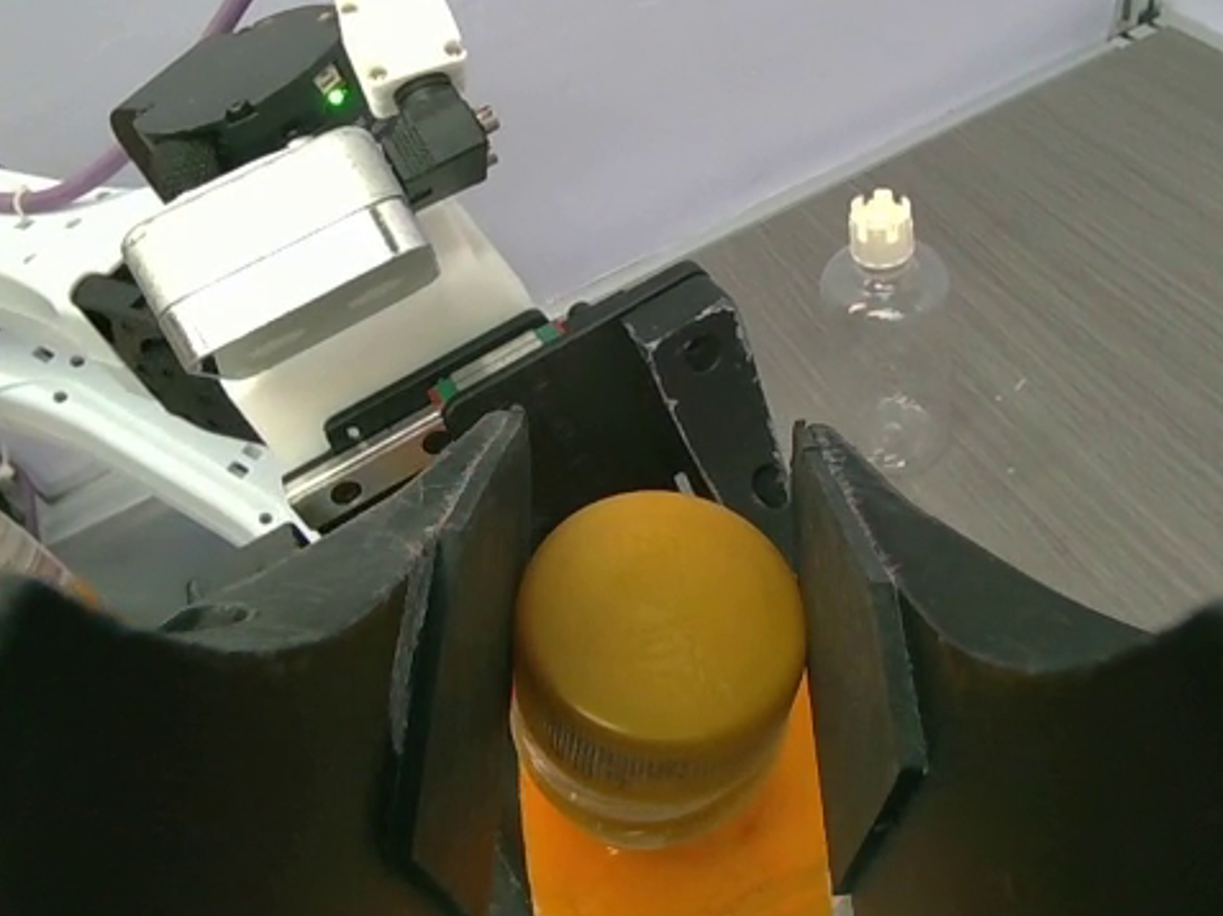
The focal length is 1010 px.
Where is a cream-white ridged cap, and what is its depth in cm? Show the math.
Location: (880, 219)
Edges: (881, 188), (881, 268)
Size in pixels = 268 - 188 = 80 px
Physical size ≈ 4.0 cm
Depth = focal length · physical size / size in pixels = 1010 · 4.0 / 80 = 50.5 cm
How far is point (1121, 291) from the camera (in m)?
0.680
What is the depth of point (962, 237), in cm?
74.4
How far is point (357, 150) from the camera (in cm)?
15.8
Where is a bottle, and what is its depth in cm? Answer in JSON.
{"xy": [888, 283], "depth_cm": 51.4}
